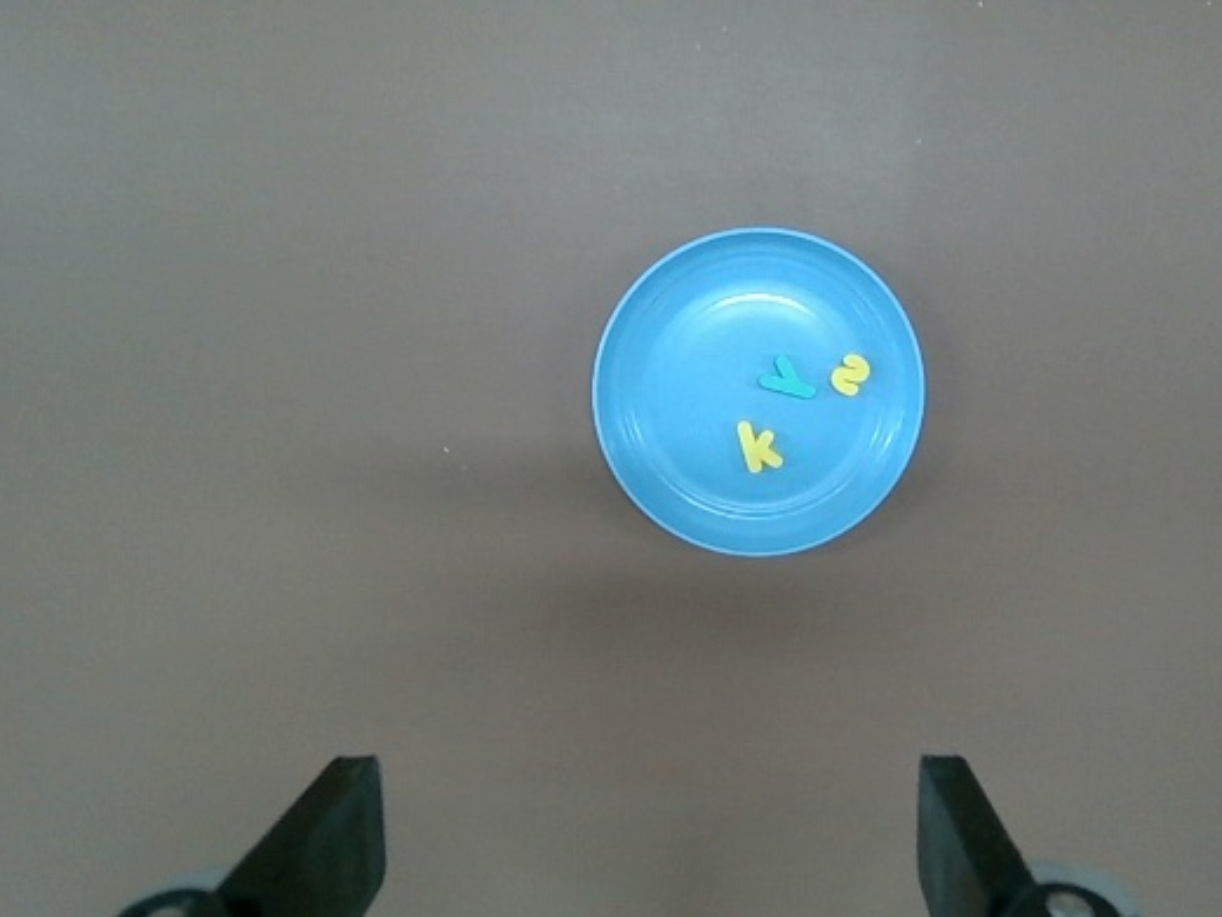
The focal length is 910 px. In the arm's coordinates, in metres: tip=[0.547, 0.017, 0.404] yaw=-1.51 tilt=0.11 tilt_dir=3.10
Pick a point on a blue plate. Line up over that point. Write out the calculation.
Blue plate: pixel (757, 367)
Where the gripper would land: (700, 403)
Offset right in the picture ≈ 0.035 m
Offset up in the picture ≈ 0.021 m
Picture right, in the arm's axes = (cos(yaw), sin(yaw)) = (cos(-1.51), sin(-1.51)) = (0.061, -0.998)
Picture up, in the arm's axes = (-sin(yaw), cos(yaw)) = (0.998, 0.061)
Move = offset right × picture right + offset up × picture up = 0.035 × (0.061, -0.998) + 0.021 × (0.998, 0.061) = (0.023, -0.034) m
Goal = tip + move = (0.547, 0.017) + (0.023, -0.034) = (0.570, -0.017) m
Length of the move = √(0.023² + (-0.034)²) = 0.041 m
Lined up to begin with (within 0.02 m)? 0.041 ≥ 0.02, so no
